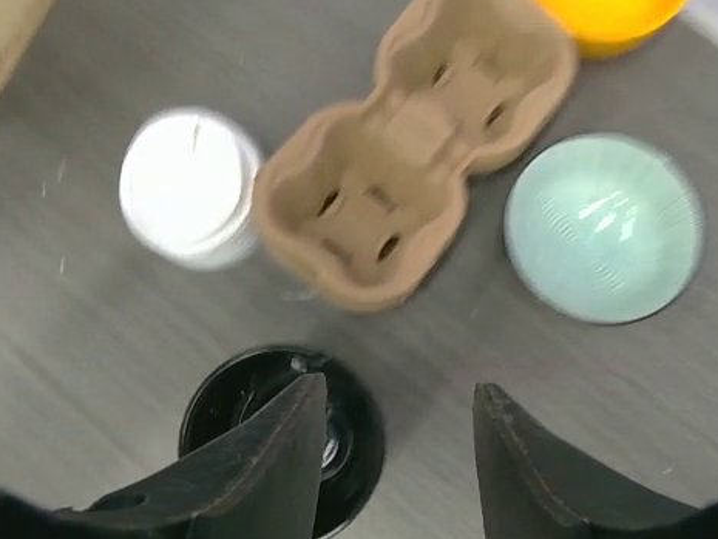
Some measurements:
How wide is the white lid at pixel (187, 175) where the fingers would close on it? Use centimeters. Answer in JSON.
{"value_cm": 8.3}
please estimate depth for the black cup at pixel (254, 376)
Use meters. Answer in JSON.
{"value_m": 0.285}
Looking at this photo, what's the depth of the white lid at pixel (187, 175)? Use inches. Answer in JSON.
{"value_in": 14.3}
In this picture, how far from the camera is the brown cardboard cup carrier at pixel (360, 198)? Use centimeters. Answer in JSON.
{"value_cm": 37.4}
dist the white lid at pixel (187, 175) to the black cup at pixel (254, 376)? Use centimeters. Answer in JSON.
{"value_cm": 15.0}
